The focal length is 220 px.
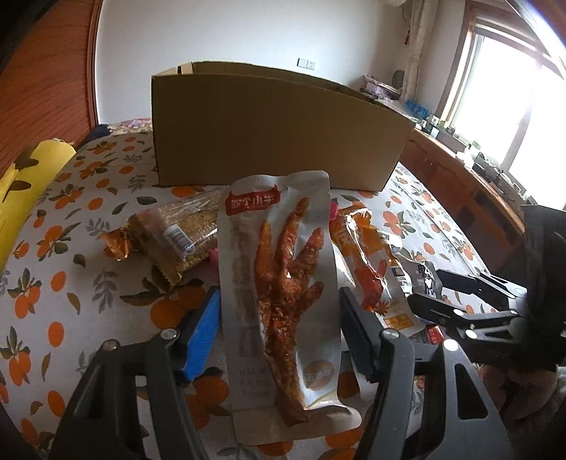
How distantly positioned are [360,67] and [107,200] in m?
2.39

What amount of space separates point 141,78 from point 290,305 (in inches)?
84.42

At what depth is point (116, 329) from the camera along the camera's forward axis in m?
0.10

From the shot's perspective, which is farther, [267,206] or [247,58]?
[247,58]

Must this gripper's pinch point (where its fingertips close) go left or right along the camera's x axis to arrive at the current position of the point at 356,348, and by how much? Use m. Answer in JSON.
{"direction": "right", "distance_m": 0.032}

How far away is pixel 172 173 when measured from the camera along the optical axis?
203mm

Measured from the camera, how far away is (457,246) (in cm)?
26.5

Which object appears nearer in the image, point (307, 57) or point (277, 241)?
point (277, 241)

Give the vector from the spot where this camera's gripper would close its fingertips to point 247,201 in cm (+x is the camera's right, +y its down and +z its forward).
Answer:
(-2.1, -5.6, 0.4)

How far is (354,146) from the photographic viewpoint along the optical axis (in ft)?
0.76

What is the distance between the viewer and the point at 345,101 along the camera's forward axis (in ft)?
0.60

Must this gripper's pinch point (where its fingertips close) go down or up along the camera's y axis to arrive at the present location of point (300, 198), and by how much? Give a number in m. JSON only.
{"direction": "up", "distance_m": 0.056}

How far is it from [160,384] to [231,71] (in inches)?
16.99

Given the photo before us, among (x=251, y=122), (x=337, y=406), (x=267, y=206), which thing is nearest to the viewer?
(x=337, y=406)

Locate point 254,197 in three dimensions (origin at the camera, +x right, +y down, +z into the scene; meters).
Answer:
(-0.017, -0.023, 0.134)

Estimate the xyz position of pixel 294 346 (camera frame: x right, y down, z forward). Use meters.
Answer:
(0.006, 0.056, 0.098)

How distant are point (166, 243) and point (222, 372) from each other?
88mm

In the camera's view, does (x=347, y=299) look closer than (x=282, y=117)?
Yes

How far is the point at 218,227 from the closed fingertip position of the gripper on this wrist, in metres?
0.06

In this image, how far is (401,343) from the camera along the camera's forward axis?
65 millimetres

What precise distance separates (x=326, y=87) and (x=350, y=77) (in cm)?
193.1

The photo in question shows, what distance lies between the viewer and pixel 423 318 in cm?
13.5

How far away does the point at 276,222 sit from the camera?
124 millimetres

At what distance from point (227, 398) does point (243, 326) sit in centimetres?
5.0

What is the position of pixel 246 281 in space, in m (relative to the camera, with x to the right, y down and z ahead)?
(-0.018, 0.025, 0.112)

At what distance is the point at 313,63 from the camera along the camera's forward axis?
1538 mm

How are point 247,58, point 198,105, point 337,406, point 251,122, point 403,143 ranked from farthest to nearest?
point 247,58, point 403,143, point 251,122, point 198,105, point 337,406
